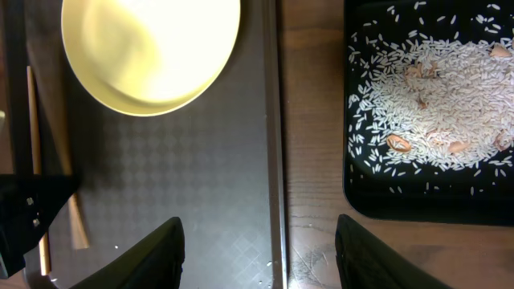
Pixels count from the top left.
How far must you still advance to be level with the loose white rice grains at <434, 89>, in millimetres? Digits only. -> 139
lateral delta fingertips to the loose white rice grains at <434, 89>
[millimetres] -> 146 right
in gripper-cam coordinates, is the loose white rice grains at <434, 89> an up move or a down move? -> up
